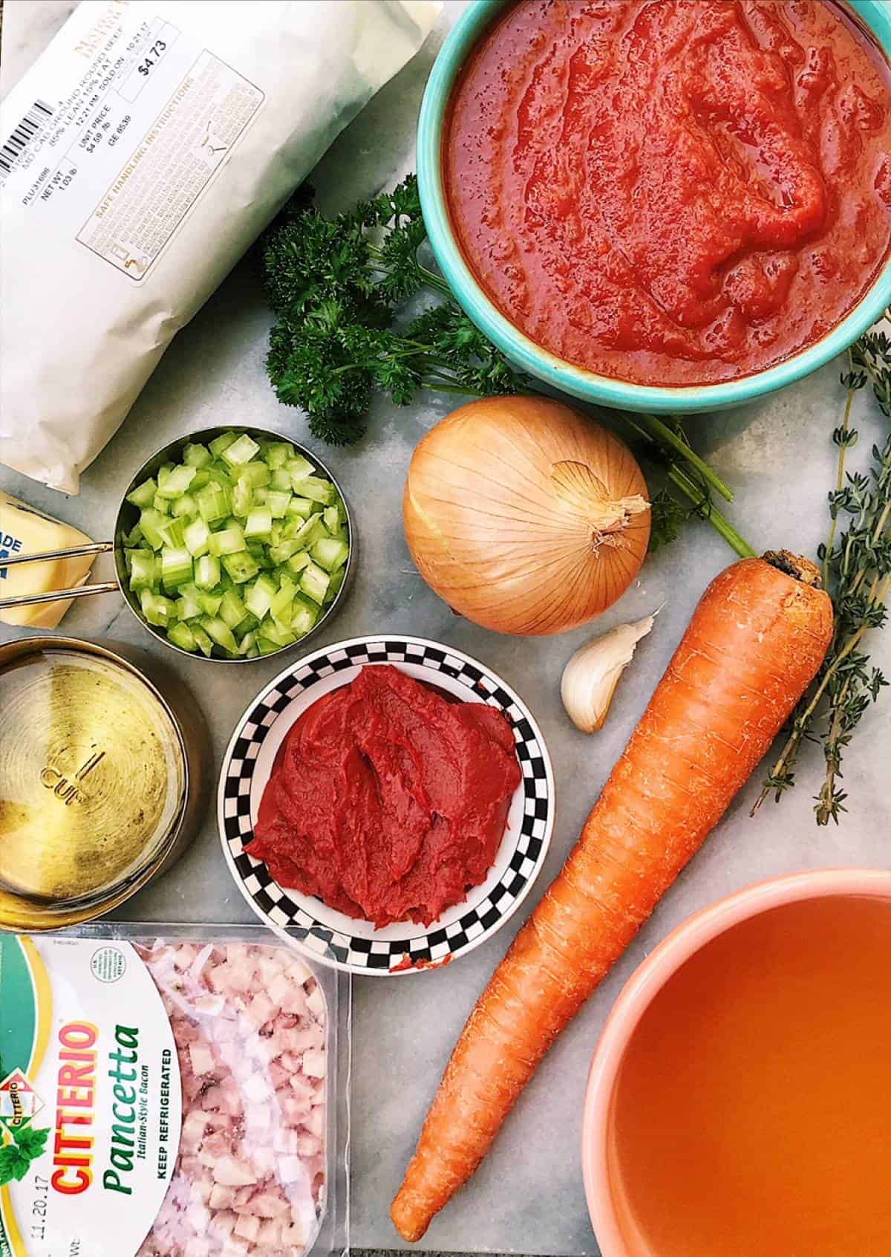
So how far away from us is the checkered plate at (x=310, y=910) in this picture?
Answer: 49 cm
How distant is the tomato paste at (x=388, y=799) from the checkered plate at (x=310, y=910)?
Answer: 4 cm
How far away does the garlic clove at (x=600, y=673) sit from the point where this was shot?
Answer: 49 cm
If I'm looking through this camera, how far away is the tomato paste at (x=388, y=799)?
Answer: 48 cm
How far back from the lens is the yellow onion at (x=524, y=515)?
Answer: 45 cm
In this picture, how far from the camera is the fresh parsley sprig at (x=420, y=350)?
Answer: 47 cm
